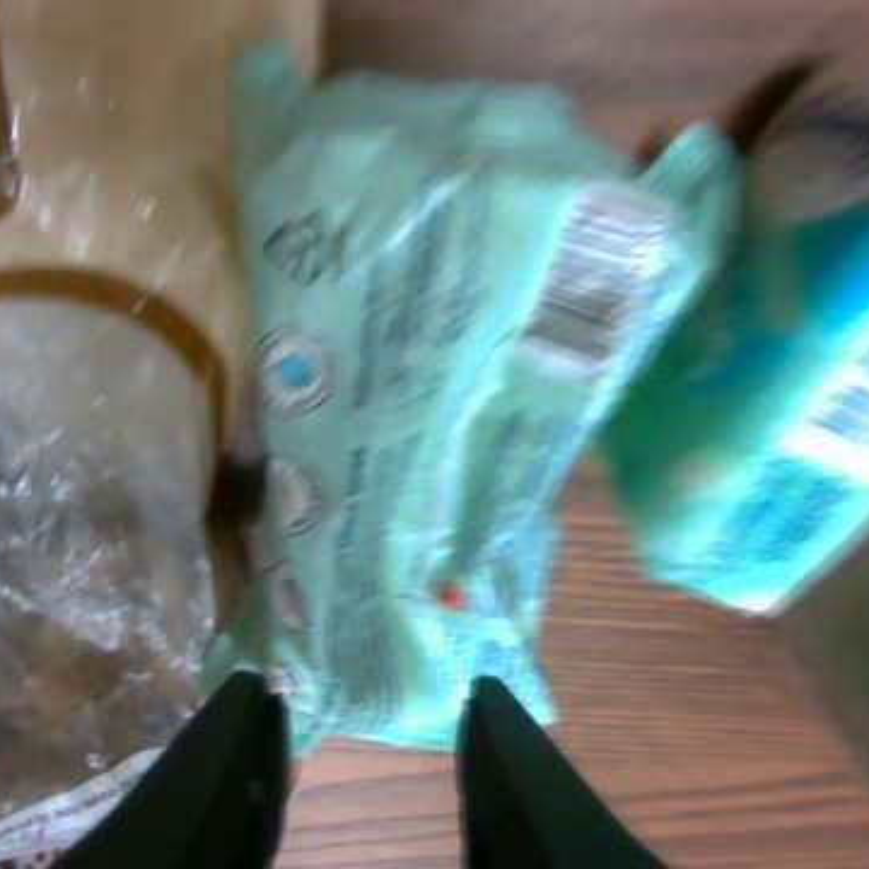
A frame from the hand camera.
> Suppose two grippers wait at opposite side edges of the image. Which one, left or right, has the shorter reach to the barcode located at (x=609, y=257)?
Right
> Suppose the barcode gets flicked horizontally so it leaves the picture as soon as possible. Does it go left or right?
Right
